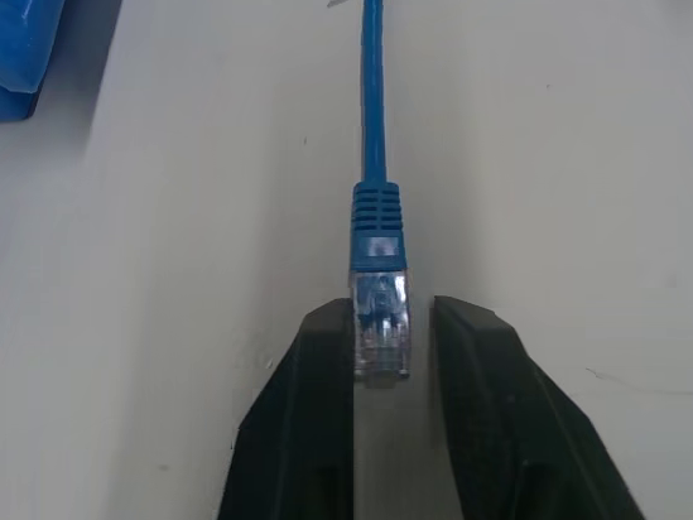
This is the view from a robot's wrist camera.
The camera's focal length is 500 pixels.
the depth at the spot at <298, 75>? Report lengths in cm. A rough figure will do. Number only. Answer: 13
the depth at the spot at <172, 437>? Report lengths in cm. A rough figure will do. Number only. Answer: 10
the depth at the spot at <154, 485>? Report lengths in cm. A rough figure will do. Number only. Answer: 10
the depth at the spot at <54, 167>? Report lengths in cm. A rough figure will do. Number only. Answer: 13
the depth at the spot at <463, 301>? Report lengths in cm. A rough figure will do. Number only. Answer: 10
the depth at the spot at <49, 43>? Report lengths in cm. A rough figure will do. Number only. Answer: 13
